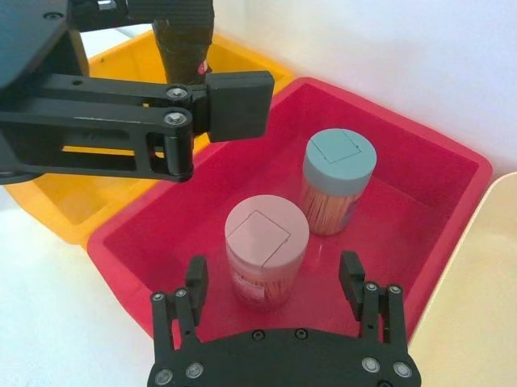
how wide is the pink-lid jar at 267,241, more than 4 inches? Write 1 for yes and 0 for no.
0

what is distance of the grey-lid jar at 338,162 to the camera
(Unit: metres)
Around 0.219 metres.

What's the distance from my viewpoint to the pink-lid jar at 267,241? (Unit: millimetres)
182 millimetres, roughly.

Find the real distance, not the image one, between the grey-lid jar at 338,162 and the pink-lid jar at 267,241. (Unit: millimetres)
Roughly 79 millimetres.

